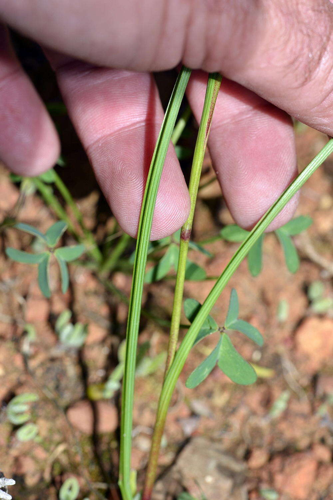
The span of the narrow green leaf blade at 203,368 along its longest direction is 1.6 centimetres.
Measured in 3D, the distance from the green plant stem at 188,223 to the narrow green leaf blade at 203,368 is 3.9 centimetres.
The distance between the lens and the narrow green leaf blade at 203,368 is 16.9 centimetres.
